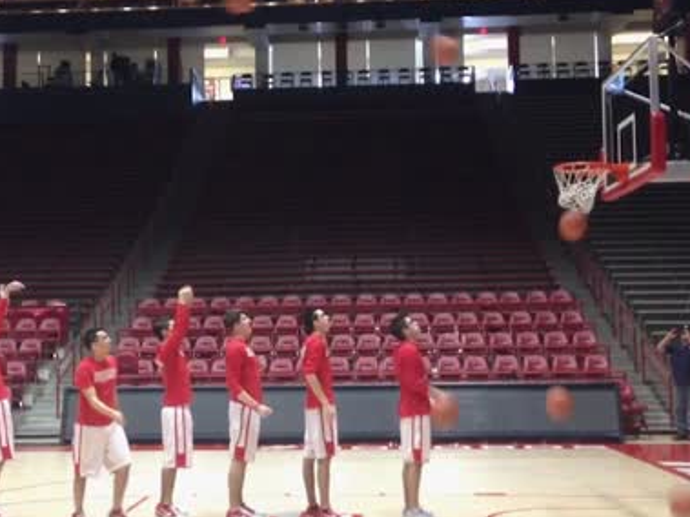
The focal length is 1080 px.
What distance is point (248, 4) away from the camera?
28.9 metres

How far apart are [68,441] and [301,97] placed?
16053 millimetres

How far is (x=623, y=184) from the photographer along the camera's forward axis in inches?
383

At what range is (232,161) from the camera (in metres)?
26.4

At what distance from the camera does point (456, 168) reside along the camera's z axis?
25724mm

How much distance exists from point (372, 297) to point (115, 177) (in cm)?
967

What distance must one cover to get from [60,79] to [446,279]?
1522cm

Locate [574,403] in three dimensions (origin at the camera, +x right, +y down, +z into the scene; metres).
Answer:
(3.11, 1.97, 15.03)

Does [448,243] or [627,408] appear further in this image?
[448,243]

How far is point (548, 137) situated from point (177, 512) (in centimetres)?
1955

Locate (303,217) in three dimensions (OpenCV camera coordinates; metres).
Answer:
(-0.91, -0.88, 23.29)

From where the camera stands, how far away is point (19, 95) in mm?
28969

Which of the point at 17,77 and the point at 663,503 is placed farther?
the point at 17,77

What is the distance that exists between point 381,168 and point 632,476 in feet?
49.2

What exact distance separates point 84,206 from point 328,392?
1656 cm

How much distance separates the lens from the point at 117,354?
1621cm

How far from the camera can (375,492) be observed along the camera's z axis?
10.3 m

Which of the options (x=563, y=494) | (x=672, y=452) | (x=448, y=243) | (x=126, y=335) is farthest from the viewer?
(x=448, y=243)

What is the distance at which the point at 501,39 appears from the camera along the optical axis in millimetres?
32846

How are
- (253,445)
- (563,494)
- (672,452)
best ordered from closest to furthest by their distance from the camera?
(253,445) < (563,494) < (672,452)

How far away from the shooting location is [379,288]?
19862 millimetres

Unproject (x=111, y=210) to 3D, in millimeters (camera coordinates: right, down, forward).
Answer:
(-5242, -1086, 23980)
